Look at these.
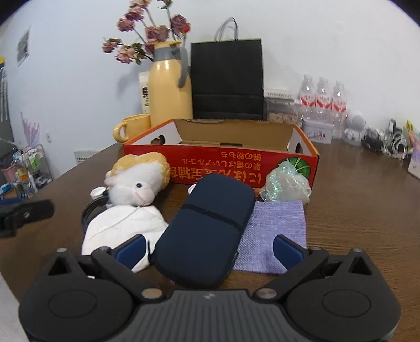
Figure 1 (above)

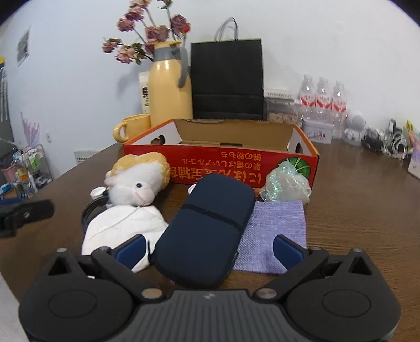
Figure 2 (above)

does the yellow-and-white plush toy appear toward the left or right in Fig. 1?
Left.

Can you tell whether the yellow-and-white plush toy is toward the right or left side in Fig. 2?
Left.

